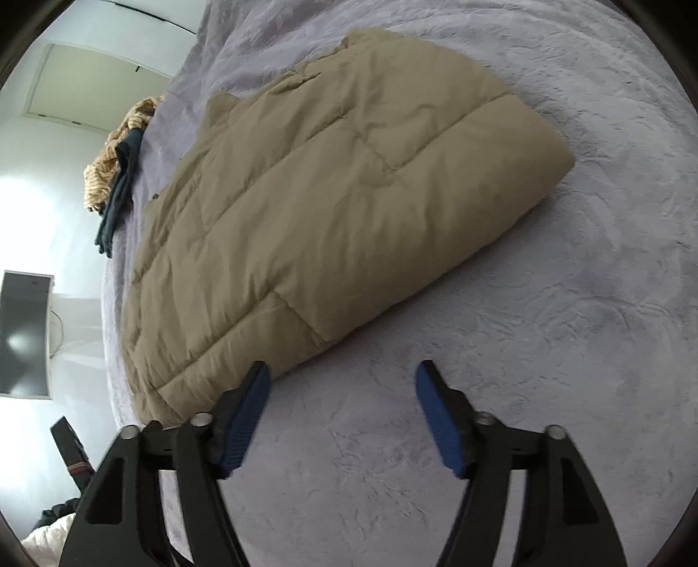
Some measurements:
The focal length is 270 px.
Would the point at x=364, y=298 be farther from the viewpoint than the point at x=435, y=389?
yes
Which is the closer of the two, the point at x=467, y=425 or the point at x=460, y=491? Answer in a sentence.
Between the point at x=467, y=425 and the point at x=460, y=491, the one closer to the camera is the point at x=467, y=425.
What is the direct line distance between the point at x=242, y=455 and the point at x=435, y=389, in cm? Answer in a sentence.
From the point at x=242, y=455 to the point at x=435, y=389 it is 7.2 cm.
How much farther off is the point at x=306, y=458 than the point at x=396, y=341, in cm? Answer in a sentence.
The camera's distance to the point at x=306, y=458 is greater than its distance to the point at x=396, y=341 by 3.1 cm.
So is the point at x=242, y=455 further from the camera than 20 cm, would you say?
no
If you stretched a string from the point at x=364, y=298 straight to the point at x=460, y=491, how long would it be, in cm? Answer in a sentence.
The distance from the point at x=364, y=298 to the point at x=460, y=491 is 13.7 cm.
